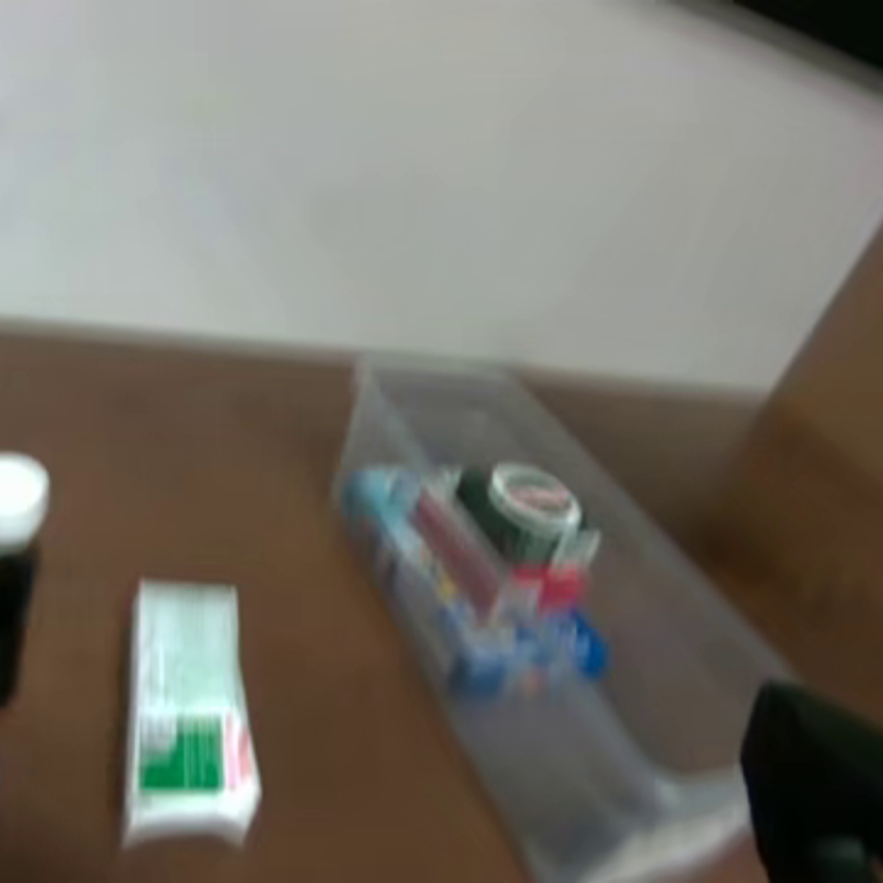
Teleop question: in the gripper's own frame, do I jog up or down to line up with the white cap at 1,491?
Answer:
down
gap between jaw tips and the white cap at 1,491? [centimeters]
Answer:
approx. 23.8 cm
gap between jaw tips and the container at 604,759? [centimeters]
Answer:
approx. 26.3 cm
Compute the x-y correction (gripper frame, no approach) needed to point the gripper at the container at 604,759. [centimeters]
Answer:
right 10.4 cm, down 18.2 cm
